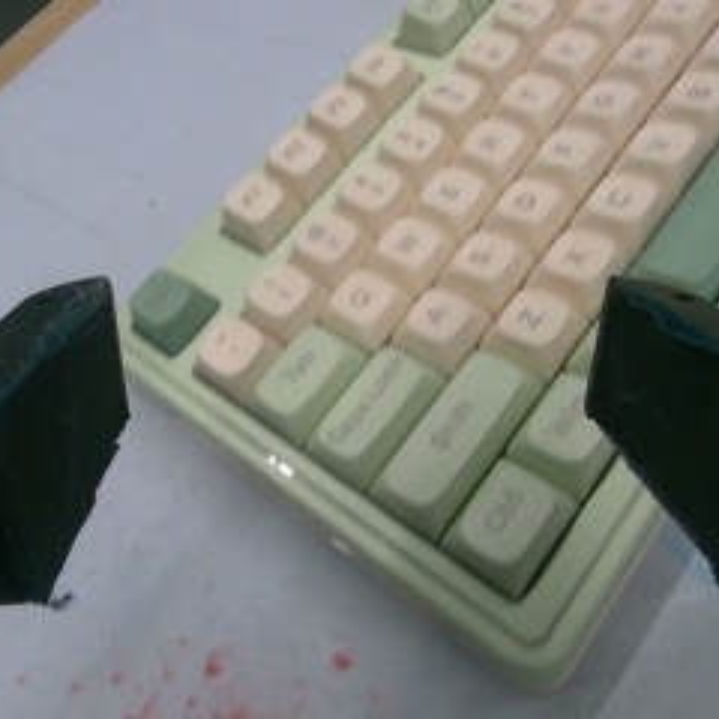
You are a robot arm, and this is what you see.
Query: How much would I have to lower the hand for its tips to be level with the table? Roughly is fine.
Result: 3 inches
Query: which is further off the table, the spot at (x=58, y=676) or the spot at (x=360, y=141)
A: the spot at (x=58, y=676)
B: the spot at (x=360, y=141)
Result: B
